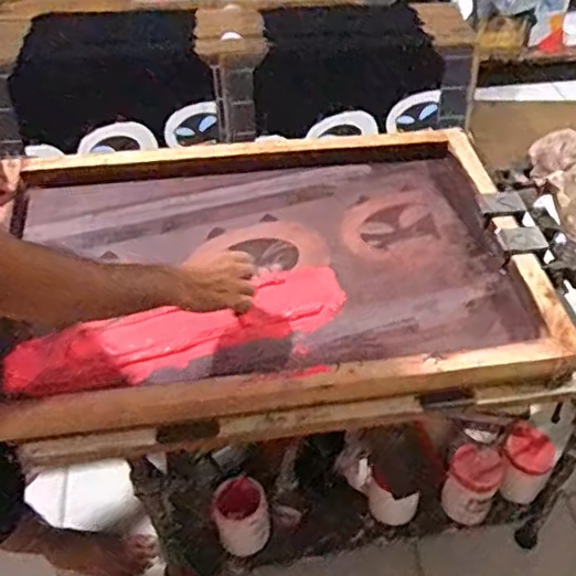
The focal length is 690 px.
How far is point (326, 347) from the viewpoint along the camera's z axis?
1.04 meters

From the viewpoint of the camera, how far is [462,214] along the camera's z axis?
3.969ft

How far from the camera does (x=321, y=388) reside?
0.95 metres

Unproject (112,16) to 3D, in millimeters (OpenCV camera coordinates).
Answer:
(-625, -970, 2495)

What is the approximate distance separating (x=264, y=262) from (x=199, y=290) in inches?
9.75

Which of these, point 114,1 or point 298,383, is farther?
point 114,1

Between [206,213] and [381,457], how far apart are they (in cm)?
62.5

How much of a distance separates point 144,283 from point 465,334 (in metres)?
0.49

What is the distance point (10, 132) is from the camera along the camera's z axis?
97.24 inches

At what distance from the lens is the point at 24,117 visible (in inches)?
96.18

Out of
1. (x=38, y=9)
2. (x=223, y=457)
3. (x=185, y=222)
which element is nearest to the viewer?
(x=185, y=222)

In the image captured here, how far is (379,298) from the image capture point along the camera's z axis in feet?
3.63

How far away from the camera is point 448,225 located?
120.0 centimetres

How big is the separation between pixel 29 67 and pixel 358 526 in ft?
5.99

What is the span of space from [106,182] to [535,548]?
4.111 feet

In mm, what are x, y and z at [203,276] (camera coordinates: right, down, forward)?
(-113, -16, 935)

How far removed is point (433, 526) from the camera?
56.57 inches

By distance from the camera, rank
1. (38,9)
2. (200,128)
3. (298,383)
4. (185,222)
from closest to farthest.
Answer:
1. (298,383)
2. (185,222)
3. (200,128)
4. (38,9)

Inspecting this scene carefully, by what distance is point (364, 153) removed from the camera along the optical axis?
4.528 ft

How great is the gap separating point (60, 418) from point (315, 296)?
419 millimetres

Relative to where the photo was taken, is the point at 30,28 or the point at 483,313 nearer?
the point at 483,313

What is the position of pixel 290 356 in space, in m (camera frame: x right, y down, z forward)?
(0.005, 0.103, 1.026)

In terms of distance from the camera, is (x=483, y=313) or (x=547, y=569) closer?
(x=483, y=313)
